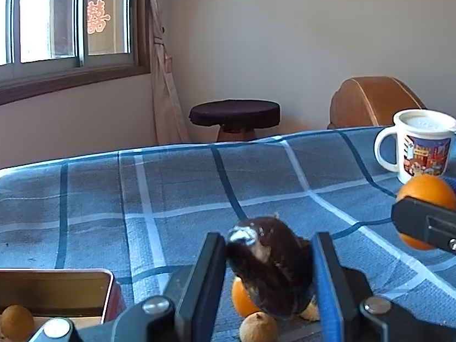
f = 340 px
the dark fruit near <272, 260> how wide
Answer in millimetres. 28mm
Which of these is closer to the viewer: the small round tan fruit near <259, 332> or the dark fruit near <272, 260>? It looks like the dark fruit is nearer.
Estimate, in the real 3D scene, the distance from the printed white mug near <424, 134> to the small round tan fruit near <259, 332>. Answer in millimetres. About 339mm, straight-line.
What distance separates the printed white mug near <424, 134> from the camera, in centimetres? About 41.2cm.
